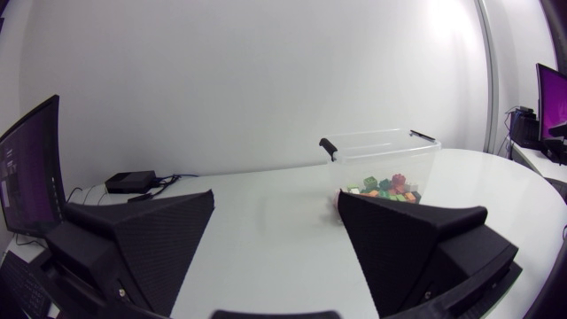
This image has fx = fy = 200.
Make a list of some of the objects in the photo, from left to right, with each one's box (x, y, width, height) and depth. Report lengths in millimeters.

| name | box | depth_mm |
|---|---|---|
| clear plastic storage box | [320, 129, 121, 74] | 368 |
| colorful small block | [363, 176, 14, 13] | 385 |
| colorful small block | [392, 174, 14, 13] | 384 |

